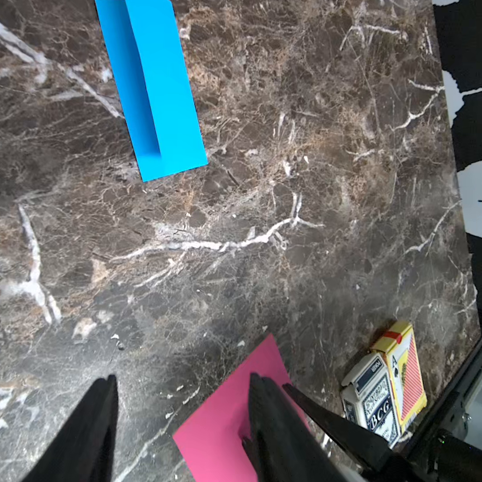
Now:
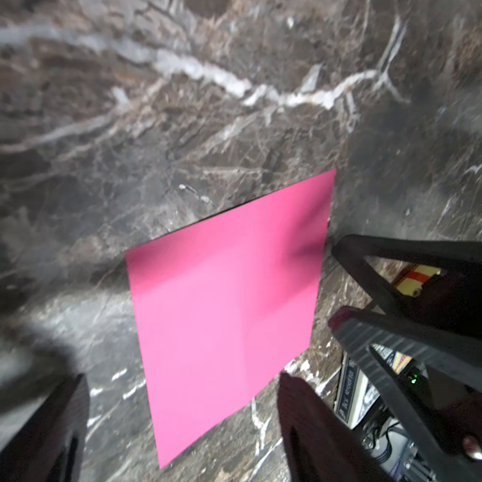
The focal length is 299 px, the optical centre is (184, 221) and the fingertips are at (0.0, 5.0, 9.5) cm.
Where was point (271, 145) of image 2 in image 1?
[238, 265]
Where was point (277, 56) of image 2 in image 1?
[231, 229]
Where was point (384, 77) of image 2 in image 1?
[296, 219]
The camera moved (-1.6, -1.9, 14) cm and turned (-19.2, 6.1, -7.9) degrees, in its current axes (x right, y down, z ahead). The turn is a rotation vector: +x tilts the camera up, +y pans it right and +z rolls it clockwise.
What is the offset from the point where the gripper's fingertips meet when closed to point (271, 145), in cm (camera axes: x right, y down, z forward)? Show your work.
Match in image 1: (238, 265)
Lens distortion: small
Corrected for the turn = (238, 265) rotated by (19.2, -6.1, 7.9) degrees = (206, 169)
Parallax in x = 206 - 271 = -65 px
Pixels from centre = 206 - 184 = 22 px
Depth = (focal length * move right - pixels from centre * move ahead) / parallax = (299 * (-1.6) - 22 * 14) / (-65) = (-478.4 - 308) / (-65) = -786.4 / (-65) = 12.1 cm
Right of the camera ~ 3.5 cm
Down from the camera ~ -2.9 cm
Offset = (right, down, depth) - fingertips = (3.5, -2.9, 12.1) - (0.0, 5.0, 9.5) = (3.5, -7.9, 2.6) cm
If I closed now, would that point be between the fingertips? no
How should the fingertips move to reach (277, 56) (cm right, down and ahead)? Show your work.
Match in image 1: (231, 229)
Lens distortion: small, but non-square pixels can throw off triangulation
Depth by eye ~ 10.8 cm
Right of the camera ~ 3.4 cm
Down from the camera ~ -5.6 cm
Offset = (right, down, depth) - fingertips = (3.4, -5.6, 10.8) - (0.0, 5.0, 9.5) = (3.4, -10.6, 1.3) cm
If I closed now, would that point be between the fingertips? no
